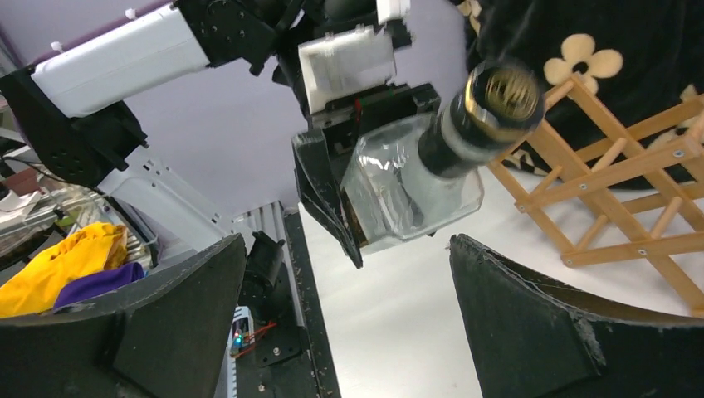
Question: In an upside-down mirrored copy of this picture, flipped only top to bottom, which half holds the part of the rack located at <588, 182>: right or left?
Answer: right

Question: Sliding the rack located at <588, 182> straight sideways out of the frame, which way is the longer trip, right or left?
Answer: left

